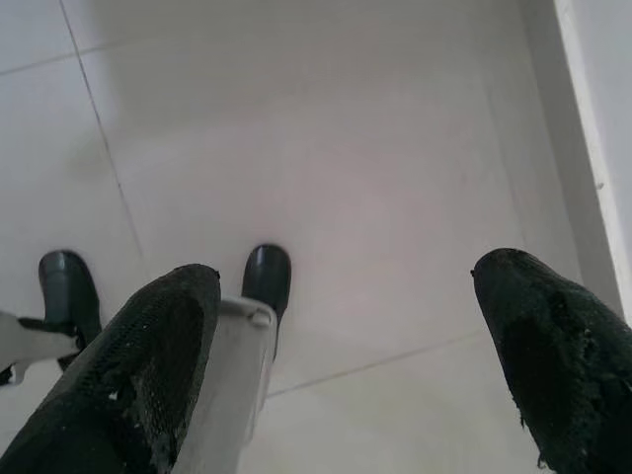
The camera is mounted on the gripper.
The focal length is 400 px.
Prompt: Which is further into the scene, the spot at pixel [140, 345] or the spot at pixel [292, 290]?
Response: It would be the spot at pixel [292, 290].

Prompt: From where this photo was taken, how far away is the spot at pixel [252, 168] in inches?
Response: Estimated at 25.1 inches.

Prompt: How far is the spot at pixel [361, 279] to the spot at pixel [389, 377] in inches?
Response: Just about 6.9 inches.

